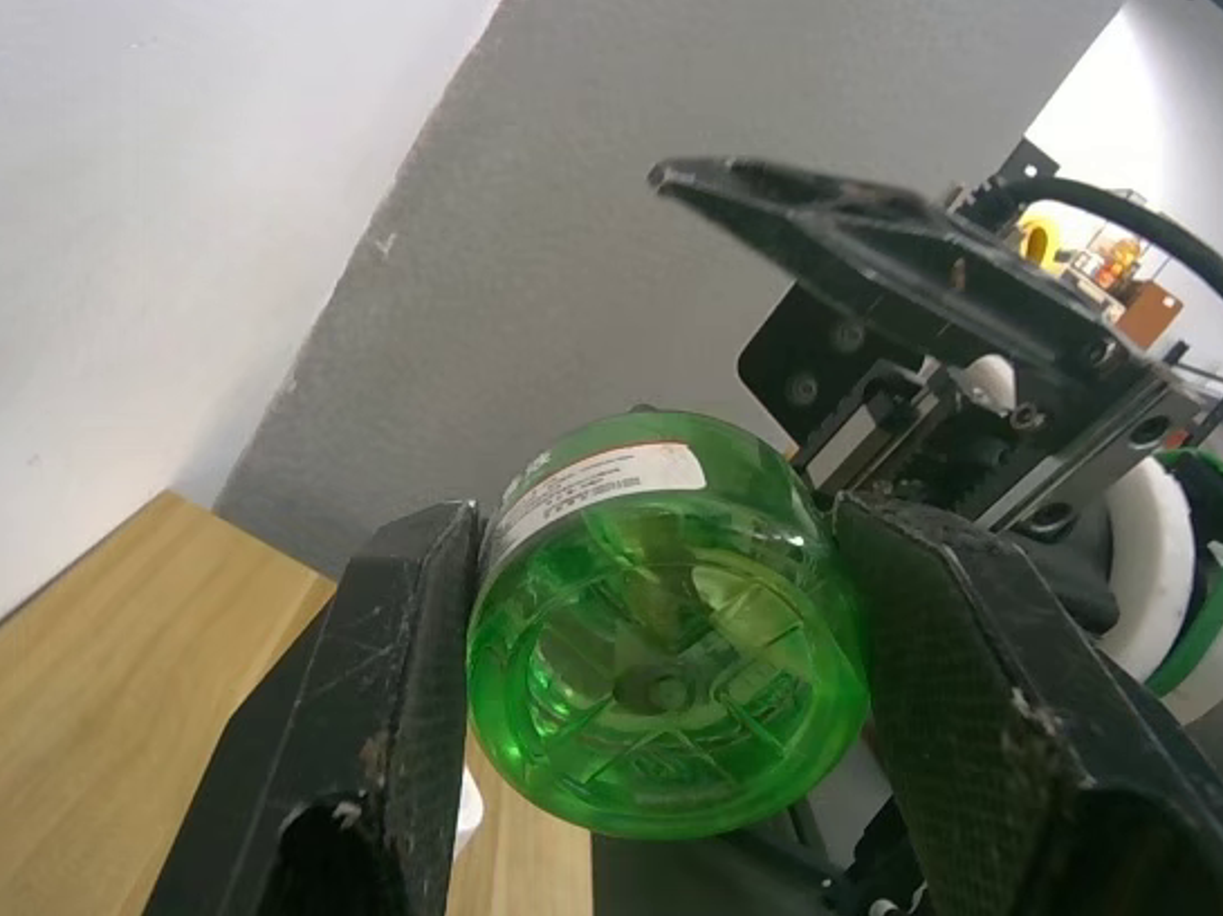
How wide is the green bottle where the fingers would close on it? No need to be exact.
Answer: 4 centimeters.
